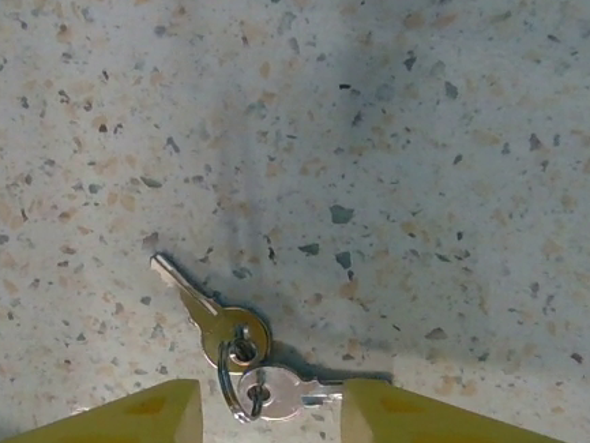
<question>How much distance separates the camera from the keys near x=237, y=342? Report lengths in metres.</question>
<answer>Around 0.108 metres.</answer>
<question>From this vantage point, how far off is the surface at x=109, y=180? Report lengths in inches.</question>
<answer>The depth is 4.1 inches.</answer>
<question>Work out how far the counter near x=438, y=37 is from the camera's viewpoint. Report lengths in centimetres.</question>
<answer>About 9.3 centimetres from the camera.</answer>
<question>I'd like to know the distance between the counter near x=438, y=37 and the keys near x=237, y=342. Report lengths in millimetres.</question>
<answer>It comes to 69 millimetres.</answer>
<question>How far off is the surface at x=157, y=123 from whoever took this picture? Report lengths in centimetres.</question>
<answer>About 10.2 centimetres from the camera.</answer>
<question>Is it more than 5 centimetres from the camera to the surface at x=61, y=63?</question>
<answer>Yes</answer>
